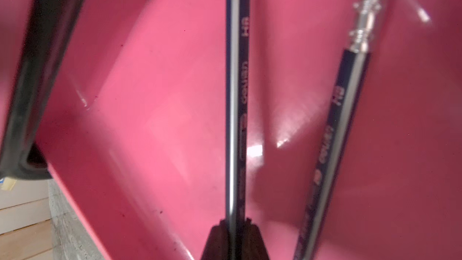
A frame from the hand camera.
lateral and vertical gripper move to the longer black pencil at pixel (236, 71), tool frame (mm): 1 left, then 61 up
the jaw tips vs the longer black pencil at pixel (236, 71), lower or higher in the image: lower
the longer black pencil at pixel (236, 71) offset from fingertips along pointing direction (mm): 7
